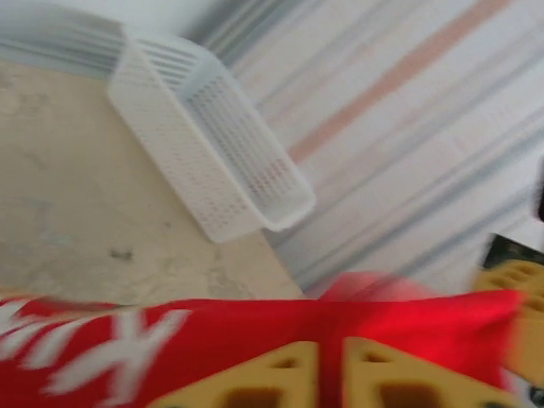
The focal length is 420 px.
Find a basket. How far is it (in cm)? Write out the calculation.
Location: (239, 200)
Endpoints: (129, 29), (272, 229)
Apparent size = √((272 - 129)² + (229 - 29)²) = 246 px
Physical size ≈ 32.8 cm
Distance from the camera = focal length · physical size / apparent size = 420 · 32.8 / 246 = 56.0 cm
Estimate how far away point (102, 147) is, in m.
0.528
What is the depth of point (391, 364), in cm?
7.7
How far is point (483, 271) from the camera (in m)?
0.217
